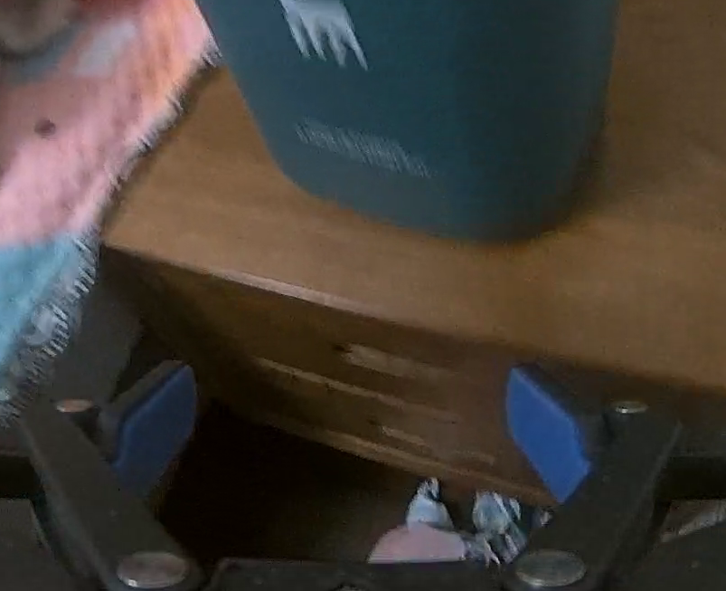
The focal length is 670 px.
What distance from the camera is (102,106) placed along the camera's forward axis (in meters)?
0.449

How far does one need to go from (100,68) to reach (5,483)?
0.465 m

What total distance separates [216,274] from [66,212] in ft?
0.371

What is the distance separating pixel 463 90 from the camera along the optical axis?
27.1cm

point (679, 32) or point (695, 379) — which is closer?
point (695, 379)

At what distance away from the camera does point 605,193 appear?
36.1 cm

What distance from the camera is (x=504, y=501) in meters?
0.655

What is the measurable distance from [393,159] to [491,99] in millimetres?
65

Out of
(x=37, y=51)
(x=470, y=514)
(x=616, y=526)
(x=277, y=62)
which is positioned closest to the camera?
(x=616, y=526)

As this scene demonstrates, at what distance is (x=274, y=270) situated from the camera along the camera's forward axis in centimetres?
37.9

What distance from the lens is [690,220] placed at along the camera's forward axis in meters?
0.343

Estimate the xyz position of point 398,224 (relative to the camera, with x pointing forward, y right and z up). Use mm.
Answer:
(372, 19, 39)

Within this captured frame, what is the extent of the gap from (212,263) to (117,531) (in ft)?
1.096

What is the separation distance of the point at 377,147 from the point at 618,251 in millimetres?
140

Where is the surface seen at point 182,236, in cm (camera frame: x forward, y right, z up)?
(39.9, -10.9, 3.4)

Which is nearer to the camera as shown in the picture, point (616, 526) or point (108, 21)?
point (616, 526)

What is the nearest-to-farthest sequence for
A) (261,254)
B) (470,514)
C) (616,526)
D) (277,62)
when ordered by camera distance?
(616,526), (277,62), (261,254), (470,514)

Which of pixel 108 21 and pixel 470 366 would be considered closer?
pixel 470 366

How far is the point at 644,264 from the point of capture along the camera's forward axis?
13.28 inches

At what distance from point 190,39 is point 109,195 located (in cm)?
14.9

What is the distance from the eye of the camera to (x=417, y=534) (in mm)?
635

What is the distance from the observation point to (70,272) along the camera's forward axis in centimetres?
40.6

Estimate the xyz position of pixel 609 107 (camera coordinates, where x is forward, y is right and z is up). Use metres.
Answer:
(0.390, 0.154, 0.114)
